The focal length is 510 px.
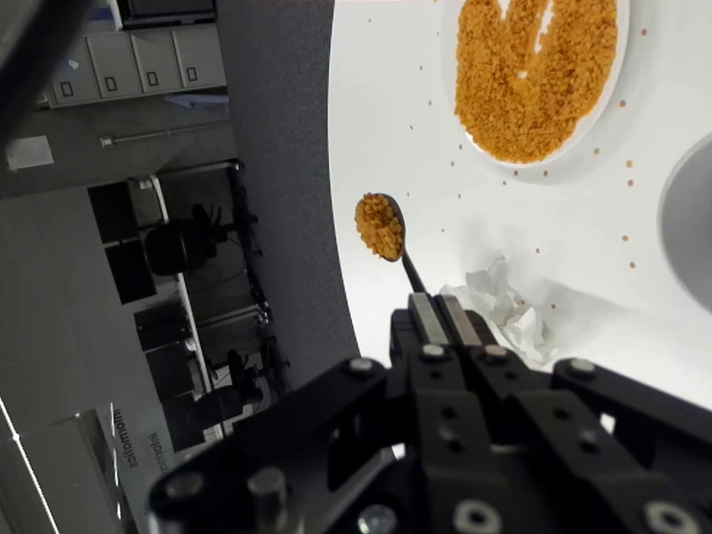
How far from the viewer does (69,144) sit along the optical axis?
12.606 feet

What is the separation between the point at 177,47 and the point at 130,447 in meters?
3.78

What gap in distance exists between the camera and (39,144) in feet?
12.33

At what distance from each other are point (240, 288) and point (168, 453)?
74.50 inches

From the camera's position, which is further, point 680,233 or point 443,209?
point 443,209

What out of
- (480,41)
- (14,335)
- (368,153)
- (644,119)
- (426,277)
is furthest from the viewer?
(14,335)

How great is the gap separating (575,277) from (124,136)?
13.937 feet

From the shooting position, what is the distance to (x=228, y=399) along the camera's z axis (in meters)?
4.67

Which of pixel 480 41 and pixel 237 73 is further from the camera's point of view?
pixel 237 73

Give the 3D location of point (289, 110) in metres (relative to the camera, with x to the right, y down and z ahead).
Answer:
(-0.395, -0.926, 2.992)

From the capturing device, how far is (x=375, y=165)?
26.27 inches

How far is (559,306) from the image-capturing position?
0.44m

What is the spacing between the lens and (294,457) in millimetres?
94

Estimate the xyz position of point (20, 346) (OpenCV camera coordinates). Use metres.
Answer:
(-2.909, 0.692, 4.282)

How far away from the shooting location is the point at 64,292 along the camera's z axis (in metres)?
4.32

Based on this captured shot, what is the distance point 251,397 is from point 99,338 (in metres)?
1.50

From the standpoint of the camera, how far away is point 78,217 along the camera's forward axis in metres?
4.20
